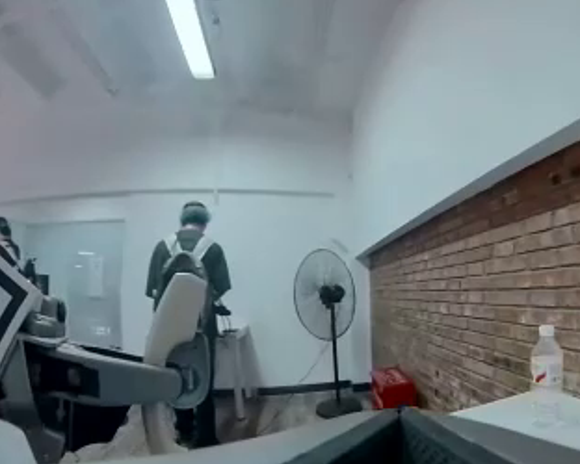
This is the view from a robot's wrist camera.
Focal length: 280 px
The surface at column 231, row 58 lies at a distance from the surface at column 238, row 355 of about 2.775 meters.
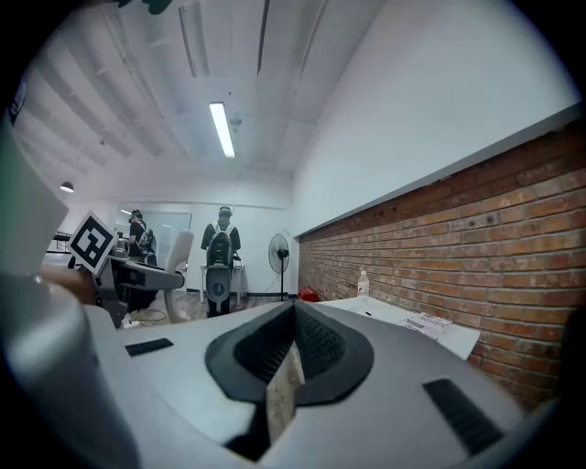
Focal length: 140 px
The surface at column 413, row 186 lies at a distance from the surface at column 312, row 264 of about 1.878 meters.
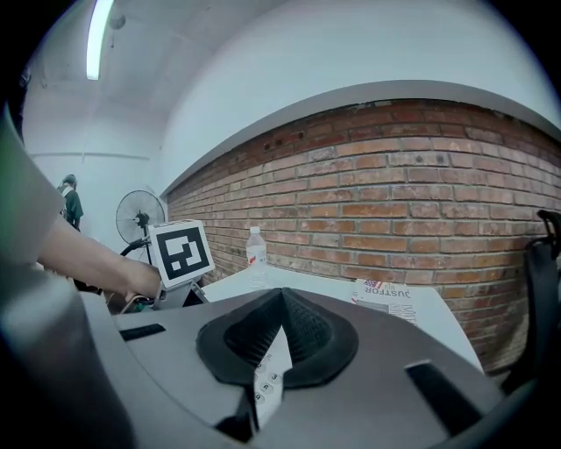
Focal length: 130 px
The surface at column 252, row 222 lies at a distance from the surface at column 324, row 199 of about 0.407 meters.
